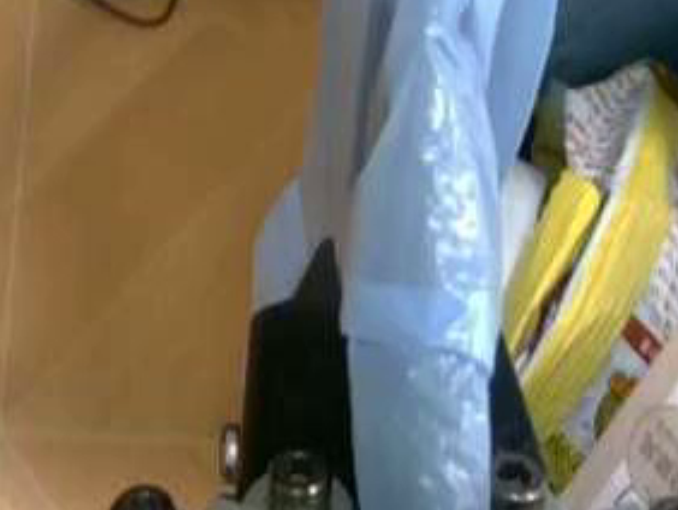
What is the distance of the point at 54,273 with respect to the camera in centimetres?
79.0

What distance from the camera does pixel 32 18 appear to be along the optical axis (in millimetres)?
865

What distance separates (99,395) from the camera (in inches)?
30.25

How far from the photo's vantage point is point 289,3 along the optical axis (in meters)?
0.974

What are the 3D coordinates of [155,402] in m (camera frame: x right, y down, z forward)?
(-0.187, 0.113, 0.782)

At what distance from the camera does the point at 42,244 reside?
2.609ft

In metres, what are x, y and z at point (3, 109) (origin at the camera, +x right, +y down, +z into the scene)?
(-0.361, -0.117, 0.824)

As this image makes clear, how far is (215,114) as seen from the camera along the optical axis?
89.9 cm

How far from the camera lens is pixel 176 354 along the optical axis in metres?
0.803

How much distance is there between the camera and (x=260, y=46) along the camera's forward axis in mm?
944

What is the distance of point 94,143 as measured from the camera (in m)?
0.845

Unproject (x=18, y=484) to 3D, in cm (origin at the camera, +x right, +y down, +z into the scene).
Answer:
(-30.5, 16.3, 72.0)
